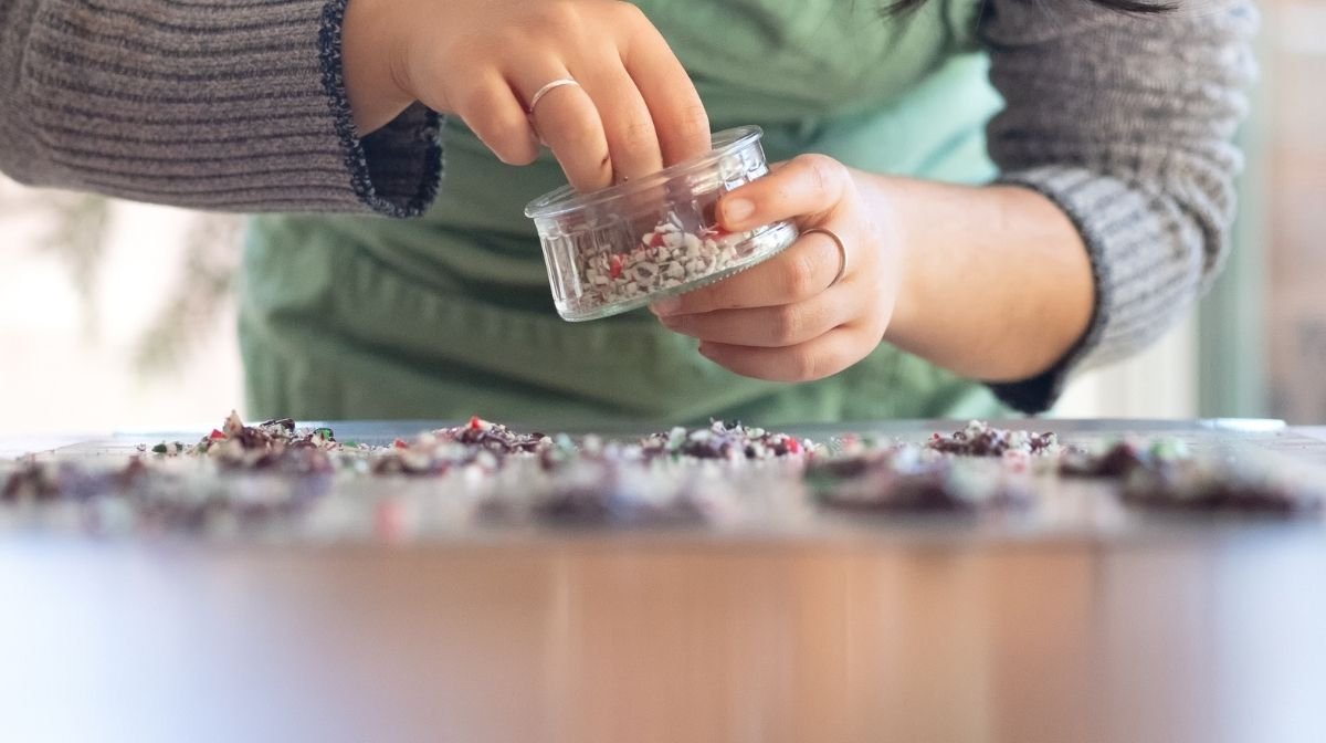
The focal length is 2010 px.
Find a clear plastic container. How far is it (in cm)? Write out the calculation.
Pixel: (652, 232)
Opposite edges: (549, 272), (767, 171)
Span in the image = √((767 - 549)² + (272 - 171)²) = 240 px
True span ≈ 7.5 cm
Depth = focal length · true span / span in the image = 2010 · 7.5 / 240 = 62.8 cm
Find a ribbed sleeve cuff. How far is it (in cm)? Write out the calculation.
Pixel: (1114, 274)
Opposite edges: (1045, 410), (1125, 181)
Span in the image = √((1125 - 1045)² + (410 - 181)²) = 243 px
True span ≈ 10.0 cm
Depth = focal length · true span / span in the image = 2010 · 10.0 / 243 = 82.7 cm
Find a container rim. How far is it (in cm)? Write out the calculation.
Pixel: (655, 179)
Opposite edges: (528, 217), (761, 134)
Span in the image = √((761 - 528)² + (217 - 134)²) = 247 px
True span ≈ 7.9 cm
Depth = focal length · true span / span in the image = 2010 · 7.9 / 247 = 64.3 cm
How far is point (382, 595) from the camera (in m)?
0.47
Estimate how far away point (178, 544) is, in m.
0.47
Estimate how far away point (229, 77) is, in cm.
70.1
